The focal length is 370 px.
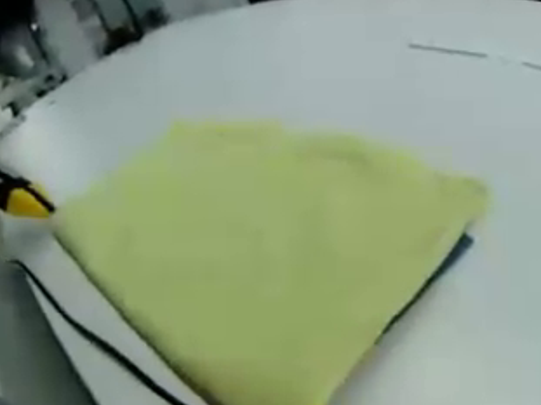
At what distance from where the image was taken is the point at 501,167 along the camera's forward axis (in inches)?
9.51

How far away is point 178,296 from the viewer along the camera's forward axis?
0.230m

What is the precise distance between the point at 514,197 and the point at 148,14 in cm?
623.1

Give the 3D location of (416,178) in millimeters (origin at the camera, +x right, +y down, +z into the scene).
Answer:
(106, -20, 255)

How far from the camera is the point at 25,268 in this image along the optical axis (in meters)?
0.315

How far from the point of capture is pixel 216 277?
9.22 inches

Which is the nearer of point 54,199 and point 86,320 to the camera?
point 86,320

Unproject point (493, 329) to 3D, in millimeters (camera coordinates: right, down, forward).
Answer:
(112, 59, 152)

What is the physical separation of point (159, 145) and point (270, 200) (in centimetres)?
21.4

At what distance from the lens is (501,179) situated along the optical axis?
0.231 m

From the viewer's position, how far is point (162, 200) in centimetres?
33.0

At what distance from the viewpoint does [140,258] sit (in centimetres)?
27.3

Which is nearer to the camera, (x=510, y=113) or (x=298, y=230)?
(x=298, y=230)

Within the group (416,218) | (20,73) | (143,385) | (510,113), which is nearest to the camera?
(143,385)

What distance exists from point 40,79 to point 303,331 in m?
6.222

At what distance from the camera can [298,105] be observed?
413mm

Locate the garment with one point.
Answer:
[258,249]

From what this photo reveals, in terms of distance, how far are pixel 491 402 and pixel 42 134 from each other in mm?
981
